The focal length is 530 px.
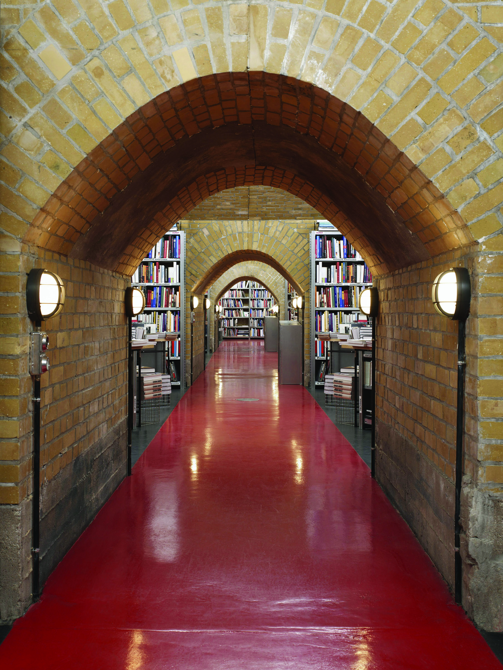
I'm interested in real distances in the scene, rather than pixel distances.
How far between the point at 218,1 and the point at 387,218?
156 cm

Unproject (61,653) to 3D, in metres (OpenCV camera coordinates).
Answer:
(-0.76, 1.28, 2.11)

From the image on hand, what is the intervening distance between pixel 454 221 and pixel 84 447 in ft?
8.41

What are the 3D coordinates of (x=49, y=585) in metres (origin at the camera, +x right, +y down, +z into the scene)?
(-1.03, 1.27, 2.67)

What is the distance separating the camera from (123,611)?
7.95 ft

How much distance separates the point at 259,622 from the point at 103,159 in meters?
2.29

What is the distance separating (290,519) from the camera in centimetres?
353

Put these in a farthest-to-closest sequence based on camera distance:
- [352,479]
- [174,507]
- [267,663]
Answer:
[352,479] > [174,507] > [267,663]

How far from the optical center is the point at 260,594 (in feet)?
8.42

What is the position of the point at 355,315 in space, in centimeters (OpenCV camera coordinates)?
(193, -36, 977)

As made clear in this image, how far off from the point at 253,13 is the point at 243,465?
11.8ft

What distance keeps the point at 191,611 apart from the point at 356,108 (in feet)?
7.98

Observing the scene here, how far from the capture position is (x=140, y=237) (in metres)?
4.25

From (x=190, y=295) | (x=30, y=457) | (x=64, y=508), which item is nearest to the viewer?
(x=30, y=457)

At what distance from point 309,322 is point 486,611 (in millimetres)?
7797

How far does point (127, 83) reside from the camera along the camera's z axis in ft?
7.89

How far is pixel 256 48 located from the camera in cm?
243

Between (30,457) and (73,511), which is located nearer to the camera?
(30,457)

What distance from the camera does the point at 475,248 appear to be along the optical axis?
94.3 inches

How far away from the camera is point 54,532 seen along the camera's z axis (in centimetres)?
284

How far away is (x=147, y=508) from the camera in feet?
12.3

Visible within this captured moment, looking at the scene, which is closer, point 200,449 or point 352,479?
point 352,479
